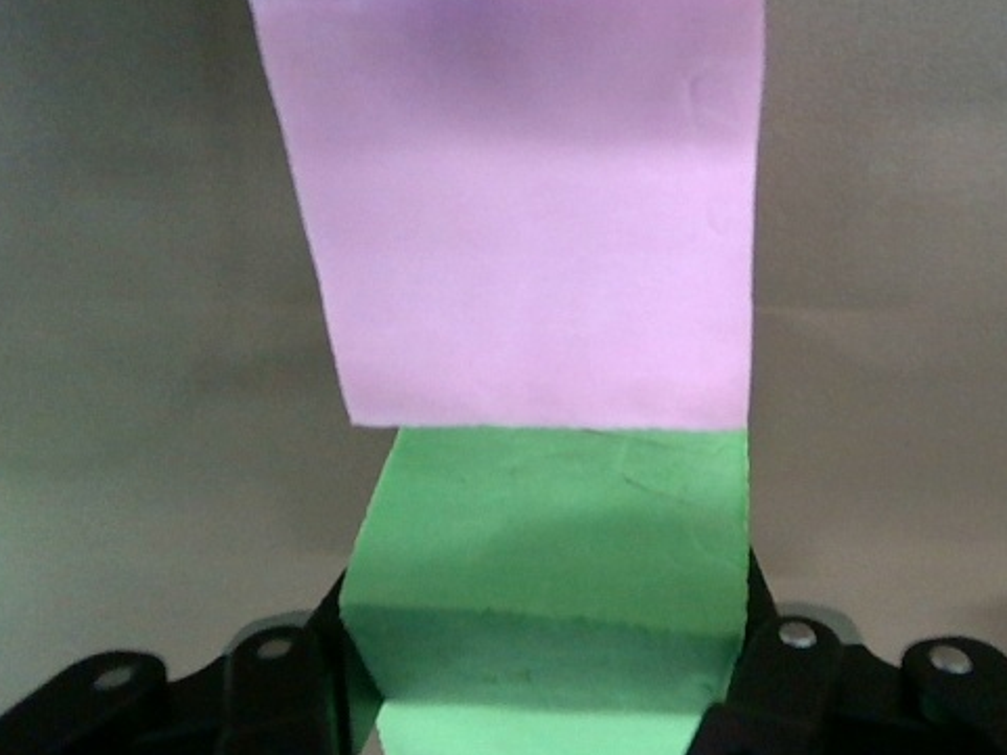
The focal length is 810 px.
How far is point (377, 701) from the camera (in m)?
0.132
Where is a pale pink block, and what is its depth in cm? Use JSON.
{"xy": [520, 109], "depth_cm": 9.5}
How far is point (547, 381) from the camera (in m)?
0.120
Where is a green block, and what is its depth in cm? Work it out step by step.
Position in the image: (545, 588)
Opposite edges: (344, 591), (744, 591)
Span in the image = 744 - 344 = 400 px
Physical span ≈ 5.6 cm
Depth = focal length * physical span / span in the image = 810 * 5.6 / 400 = 11.3 cm
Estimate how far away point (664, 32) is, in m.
0.087
